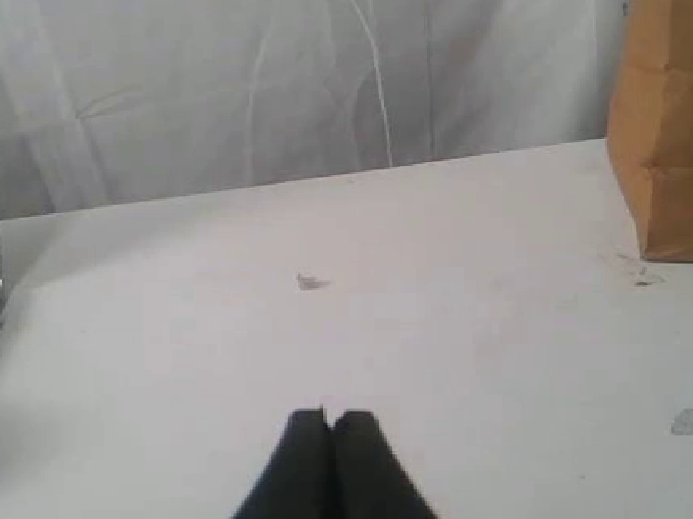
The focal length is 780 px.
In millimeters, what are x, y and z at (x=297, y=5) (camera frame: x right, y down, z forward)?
(-48, -248, 765)

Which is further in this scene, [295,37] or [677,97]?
[295,37]

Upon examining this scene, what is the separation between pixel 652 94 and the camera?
1.715ft

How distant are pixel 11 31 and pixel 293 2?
0.915 feet

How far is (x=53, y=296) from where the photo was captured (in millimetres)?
623

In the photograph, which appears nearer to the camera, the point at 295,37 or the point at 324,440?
the point at 324,440

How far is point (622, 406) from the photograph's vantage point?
17.55 inches

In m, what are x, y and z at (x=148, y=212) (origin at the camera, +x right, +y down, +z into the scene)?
(-0.188, -0.045, 0.739)

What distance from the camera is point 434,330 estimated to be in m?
0.527

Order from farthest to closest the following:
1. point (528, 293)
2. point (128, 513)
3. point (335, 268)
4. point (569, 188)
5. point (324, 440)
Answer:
point (569, 188), point (335, 268), point (528, 293), point (128, 513), point (324, 440)

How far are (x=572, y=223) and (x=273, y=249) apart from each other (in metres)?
0.242

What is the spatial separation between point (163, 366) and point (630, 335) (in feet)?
0.994

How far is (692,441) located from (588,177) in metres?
0.326

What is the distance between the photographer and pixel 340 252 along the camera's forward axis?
24.85 inches

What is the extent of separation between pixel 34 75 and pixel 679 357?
65.1 cm

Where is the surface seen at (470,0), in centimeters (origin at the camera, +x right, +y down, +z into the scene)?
(12.0, -25.1, 76.8)

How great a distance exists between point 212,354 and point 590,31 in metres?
0.502

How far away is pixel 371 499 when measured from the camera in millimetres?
89

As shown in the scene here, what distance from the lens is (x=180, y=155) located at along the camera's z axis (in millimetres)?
839

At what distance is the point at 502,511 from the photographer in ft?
1.285

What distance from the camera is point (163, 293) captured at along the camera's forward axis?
1.991 feet

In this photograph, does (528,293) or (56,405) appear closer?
(56,405)

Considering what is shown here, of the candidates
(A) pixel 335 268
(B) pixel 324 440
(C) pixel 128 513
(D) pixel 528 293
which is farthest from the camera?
(A) pixel 335 268
